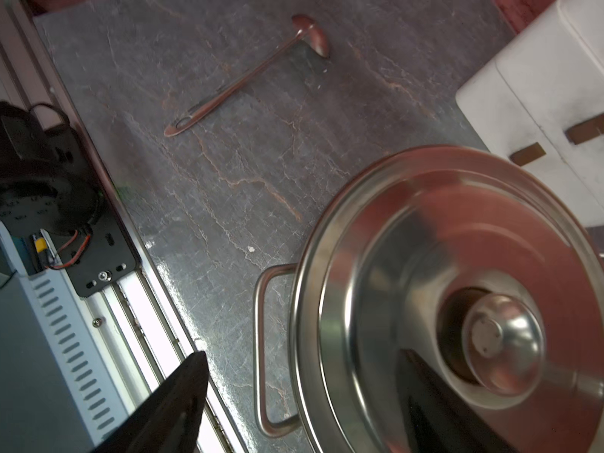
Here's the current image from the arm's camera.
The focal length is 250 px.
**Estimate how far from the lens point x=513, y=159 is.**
around 38.6 centimetres

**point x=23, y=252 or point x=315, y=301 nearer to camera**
point x=315, y=301

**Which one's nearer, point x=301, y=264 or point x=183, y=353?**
point x=301, y=264

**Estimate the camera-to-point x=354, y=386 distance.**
around 17.4 centimetres

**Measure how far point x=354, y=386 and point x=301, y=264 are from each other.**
around 8.4 centimetres

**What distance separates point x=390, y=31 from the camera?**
around 42.3 centimetres

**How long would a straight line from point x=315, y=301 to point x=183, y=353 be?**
around 22.8 centimetres

